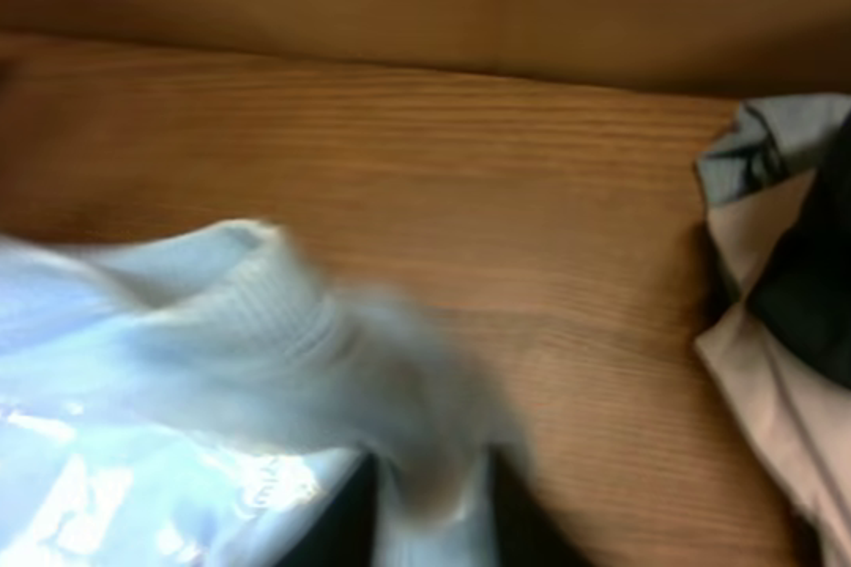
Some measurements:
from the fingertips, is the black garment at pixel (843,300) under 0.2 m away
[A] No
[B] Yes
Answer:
B
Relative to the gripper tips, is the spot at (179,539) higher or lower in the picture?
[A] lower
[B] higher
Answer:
A
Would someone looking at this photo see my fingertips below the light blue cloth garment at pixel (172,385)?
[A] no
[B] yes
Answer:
B
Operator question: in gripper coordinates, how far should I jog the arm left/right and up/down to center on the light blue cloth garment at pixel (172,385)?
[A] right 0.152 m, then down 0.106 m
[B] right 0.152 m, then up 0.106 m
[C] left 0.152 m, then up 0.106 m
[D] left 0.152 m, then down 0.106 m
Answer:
D
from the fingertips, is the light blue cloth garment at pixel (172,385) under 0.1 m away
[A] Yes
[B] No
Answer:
B
